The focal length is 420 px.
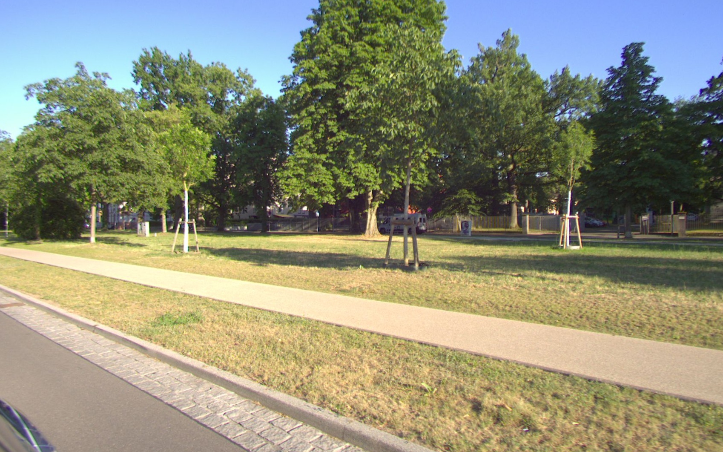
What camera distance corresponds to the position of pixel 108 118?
22.3 metres

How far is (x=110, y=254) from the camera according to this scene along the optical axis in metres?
17.6

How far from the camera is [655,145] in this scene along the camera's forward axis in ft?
78.5

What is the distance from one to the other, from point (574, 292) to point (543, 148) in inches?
1393

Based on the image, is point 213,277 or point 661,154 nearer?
point 213,277

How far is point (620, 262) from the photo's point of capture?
12.5m

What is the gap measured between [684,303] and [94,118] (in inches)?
935

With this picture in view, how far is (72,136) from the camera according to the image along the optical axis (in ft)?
66.7

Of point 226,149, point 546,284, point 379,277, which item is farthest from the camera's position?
point 226,149

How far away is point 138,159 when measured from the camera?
22.0 m

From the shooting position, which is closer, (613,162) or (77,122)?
(77,122)

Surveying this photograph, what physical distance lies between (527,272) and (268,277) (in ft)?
20.0

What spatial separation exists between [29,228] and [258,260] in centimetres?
2588

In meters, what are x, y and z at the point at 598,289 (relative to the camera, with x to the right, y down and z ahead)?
(4.04, 1.05, 7.28)

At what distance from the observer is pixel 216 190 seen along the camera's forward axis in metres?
54.0

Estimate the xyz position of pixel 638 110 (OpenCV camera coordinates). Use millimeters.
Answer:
(15909, -6433, 24213)

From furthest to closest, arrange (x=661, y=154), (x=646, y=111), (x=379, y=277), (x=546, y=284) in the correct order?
(x=646, y=111) > (x=661, y=154) > (x=379, y=277) > (x=546, y=284)

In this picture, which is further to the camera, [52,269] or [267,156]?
[267,156]

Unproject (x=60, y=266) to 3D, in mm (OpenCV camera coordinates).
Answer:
(-9760, 1271, 13820)

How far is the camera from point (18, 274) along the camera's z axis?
12.7 metres

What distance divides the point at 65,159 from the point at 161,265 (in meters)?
11.6

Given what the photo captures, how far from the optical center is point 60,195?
94.6ft

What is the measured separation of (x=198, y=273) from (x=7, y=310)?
4403 mm
